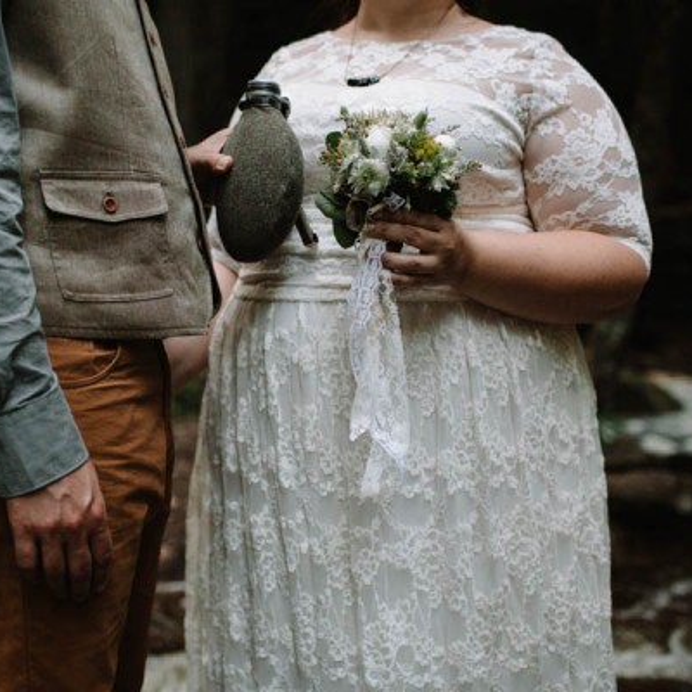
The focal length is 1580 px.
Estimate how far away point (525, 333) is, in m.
2.285
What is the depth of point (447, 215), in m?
2.118
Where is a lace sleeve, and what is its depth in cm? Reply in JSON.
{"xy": [582, 158], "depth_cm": 223.1}
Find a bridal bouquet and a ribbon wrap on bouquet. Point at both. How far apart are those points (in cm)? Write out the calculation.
Bridal bouquet: at (388, 168), depth ~ 205.1 cm
Ribbon wrap on bouquet: at (378, 369), depth ~ 216.2 cm
Offset across the image ~ 26.2 cm
Depth offset = 216.2 - 205.1 = 11.1 cm
Straight-line distance = sqrt(offset across the image**2 + depth offset**2) = sqrt(26.2**2 + 11.1**2) = 28.5 cm
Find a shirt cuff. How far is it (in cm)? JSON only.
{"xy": [30, 445], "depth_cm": 181.7}
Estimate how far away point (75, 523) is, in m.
1.860
